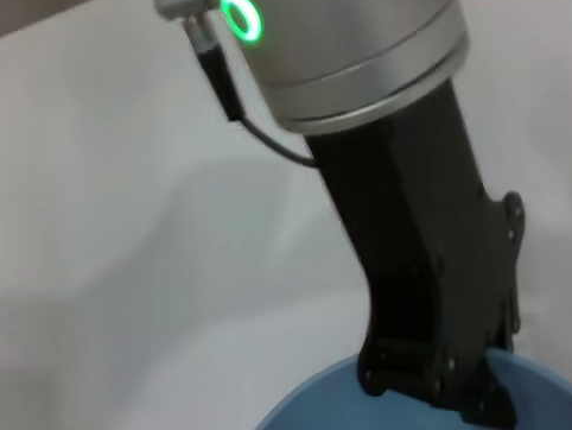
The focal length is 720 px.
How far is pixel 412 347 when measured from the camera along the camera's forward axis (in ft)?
0.812

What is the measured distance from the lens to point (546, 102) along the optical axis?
1.405 feet

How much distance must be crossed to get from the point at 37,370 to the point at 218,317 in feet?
0.363

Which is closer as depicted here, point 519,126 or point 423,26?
point 423,26

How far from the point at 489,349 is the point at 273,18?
0.147 meters

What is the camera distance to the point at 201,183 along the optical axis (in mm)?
463

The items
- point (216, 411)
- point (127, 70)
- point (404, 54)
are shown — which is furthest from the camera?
point (127, 70)

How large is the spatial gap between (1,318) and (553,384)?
32.4 centimetres

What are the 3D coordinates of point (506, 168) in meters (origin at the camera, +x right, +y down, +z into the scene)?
(0.123, -0.026, 0.408)

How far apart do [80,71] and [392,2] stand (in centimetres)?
42.1

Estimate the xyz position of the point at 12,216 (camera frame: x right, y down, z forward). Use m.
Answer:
(-0.186, 0.001, 0.489)

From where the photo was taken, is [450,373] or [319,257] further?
[319,257]

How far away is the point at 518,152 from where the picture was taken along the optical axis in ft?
1.351

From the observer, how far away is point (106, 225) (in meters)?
0.463

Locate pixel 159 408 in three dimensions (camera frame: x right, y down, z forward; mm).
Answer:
(-67, 102, 375)

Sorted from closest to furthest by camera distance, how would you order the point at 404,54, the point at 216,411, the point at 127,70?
1. the point at 404,54
2. the point at 216,411
3. the point at 127,70

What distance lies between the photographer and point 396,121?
20.7 centimetres

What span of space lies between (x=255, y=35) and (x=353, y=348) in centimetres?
20.8

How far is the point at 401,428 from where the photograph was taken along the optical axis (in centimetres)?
31.2

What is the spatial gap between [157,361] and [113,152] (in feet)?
0.566

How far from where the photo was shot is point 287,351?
1.229ft

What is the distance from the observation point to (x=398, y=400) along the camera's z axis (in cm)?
30.9

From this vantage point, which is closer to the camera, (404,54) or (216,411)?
(404,54)
